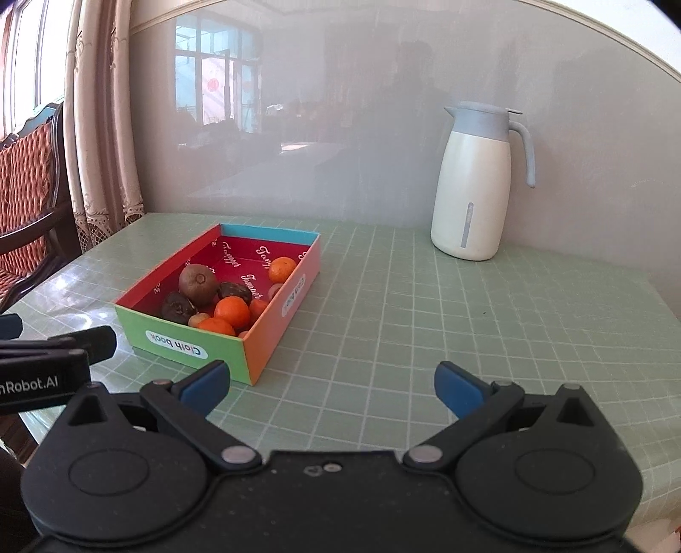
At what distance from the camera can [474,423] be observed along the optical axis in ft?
0.217

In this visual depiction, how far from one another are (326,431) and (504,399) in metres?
0.184

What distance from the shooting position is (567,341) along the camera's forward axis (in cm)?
32.0

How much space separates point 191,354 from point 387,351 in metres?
0.191

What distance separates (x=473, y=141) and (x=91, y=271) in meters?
0.664

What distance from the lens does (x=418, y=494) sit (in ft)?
0.150

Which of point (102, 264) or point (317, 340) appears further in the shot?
point (102, 264)

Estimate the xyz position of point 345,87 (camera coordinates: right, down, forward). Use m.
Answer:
(0.022, -0.379, 0.511)

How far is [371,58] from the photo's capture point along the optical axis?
1.544 ft

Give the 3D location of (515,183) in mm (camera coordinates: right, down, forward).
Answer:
(349, -204, 517)

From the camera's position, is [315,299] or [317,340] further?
[315,299]

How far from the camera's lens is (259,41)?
1.601 feet

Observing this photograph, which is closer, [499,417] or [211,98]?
[499,417]

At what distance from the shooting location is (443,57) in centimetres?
43.7

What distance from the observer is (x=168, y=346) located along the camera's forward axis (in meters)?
0.271

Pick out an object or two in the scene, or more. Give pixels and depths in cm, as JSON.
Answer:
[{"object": "brown kiwi", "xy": [197, 281], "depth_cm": 33.0}, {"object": "colourful cardboard box", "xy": [192, 340], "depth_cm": 25.4}]

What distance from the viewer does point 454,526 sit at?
1.46 inches

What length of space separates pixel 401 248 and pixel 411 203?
0.408ft
